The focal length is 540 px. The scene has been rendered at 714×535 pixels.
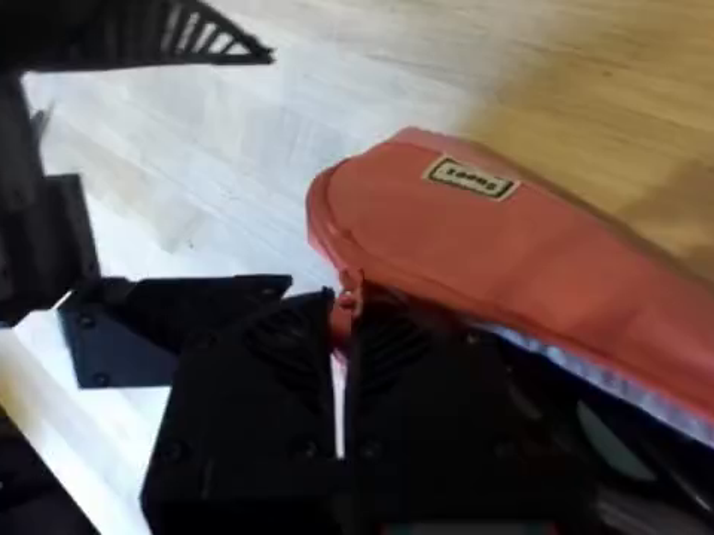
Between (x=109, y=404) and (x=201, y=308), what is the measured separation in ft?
0.91

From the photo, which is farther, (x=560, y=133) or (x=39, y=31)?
(x=560, y=133)

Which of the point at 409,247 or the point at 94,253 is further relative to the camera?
the point at 94,253

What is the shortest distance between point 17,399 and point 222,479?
0.56 metres

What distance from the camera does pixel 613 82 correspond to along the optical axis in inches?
9.77

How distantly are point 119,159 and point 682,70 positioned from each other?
39.3 centimetres

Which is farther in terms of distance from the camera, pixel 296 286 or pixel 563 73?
pixel 296 286

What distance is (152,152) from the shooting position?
0.42 meters

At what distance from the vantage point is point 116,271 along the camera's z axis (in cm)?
44.9

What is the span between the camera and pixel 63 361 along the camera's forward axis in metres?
0.50

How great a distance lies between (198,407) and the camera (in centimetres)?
12.1

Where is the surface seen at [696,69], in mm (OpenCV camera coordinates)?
(141, -83, 232)

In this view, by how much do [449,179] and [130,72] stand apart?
1.055 feet

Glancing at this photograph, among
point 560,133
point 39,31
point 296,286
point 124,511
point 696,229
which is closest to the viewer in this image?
point 39,31

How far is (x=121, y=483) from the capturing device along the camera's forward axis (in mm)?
459

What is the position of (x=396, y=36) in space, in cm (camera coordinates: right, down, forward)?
(2.2, -12.9, 30.4)

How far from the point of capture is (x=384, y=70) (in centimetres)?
30.9

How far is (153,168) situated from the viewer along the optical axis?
1.375 feet

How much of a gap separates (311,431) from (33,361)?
51.8 centimetres

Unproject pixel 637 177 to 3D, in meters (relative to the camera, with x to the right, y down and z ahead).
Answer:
(0.124, -0.040, 0.246)

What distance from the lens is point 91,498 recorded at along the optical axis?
0.48 m

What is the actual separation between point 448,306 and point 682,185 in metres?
0.12

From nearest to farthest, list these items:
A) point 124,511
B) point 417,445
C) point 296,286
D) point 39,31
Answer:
1. point 417,445
2. point 39,31
3. point 296,286
4. point 124,511
